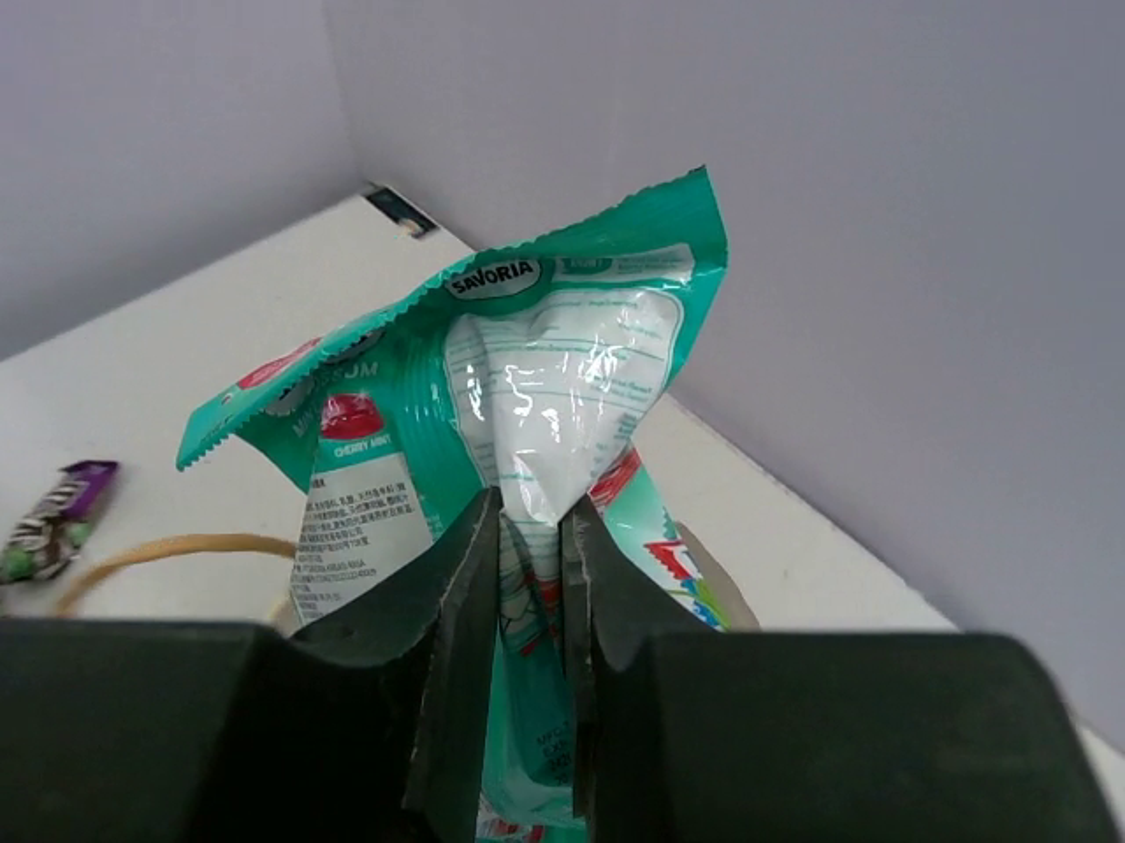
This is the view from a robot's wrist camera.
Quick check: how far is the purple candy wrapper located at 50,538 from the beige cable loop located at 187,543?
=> 9.5cm.
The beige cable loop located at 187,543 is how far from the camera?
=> 54.9cm.
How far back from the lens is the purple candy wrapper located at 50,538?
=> 51.9cm.
